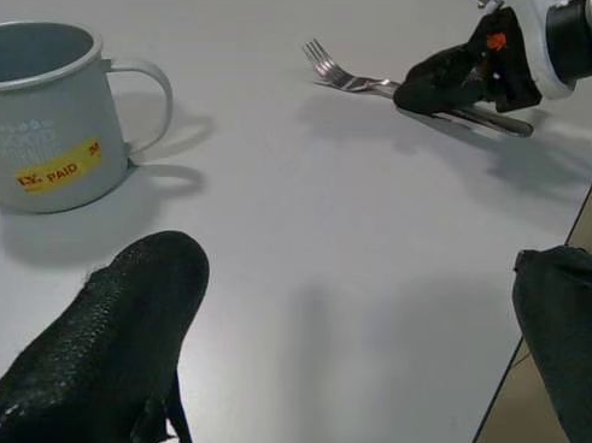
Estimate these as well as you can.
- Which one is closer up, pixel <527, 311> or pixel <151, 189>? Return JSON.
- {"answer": "pixel <527, 311>"}
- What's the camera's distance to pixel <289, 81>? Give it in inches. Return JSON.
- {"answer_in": 15.3}
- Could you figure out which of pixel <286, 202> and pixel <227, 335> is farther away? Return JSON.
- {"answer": "pixel <286, 202>"}
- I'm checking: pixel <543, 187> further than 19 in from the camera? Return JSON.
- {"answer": false}
